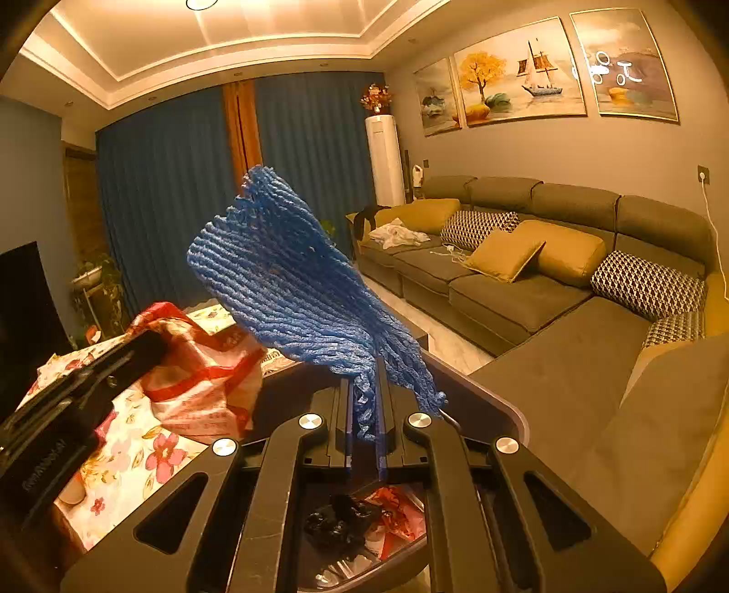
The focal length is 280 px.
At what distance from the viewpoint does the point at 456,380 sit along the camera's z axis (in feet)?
0.81

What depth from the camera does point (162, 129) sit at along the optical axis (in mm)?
2060

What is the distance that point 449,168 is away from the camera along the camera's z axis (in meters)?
2.50

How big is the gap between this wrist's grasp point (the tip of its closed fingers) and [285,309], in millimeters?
49

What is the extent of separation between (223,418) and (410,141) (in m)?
3.43

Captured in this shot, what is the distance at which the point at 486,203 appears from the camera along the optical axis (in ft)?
6.46

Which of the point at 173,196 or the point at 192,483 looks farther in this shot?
the point at 173,196

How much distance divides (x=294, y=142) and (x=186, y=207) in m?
1.39

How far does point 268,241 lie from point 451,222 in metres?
2.17

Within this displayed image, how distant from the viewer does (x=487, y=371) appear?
0.76 metres

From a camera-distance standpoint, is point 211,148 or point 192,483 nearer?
point 192,483

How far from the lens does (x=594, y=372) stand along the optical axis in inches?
24.85

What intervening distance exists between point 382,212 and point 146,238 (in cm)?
257.7

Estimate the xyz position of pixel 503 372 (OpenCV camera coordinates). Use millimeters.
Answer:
(418, 224, 741)

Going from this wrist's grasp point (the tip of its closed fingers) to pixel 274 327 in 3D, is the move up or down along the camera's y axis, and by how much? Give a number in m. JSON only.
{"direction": "up", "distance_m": 0.023}

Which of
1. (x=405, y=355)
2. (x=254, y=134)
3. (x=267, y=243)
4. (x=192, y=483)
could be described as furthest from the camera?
(x=254, y=134)

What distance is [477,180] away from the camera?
2074mm

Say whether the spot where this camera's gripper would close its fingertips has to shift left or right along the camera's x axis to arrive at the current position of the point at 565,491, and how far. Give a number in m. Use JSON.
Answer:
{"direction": "right", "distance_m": 0.046}

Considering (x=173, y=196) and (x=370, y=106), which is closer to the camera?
(x=173, y=196)

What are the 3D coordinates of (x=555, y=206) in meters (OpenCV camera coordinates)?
(1.203, -0.570, 1.395)

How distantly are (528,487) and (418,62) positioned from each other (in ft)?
11.16

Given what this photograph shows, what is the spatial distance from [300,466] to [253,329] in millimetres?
78

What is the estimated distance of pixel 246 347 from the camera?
0.14 m

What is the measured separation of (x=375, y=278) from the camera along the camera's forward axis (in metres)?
2.46

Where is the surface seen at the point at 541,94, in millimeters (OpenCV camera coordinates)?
(1246, -1415, 1273)

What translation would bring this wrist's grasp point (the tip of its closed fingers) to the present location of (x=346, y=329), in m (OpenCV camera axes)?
(-0.009, -0.022, 0.002)

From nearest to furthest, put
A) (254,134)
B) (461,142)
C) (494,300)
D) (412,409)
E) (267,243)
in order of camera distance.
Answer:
(412,409) → (267,243) → (494,300) → (461,142) → (254,134)
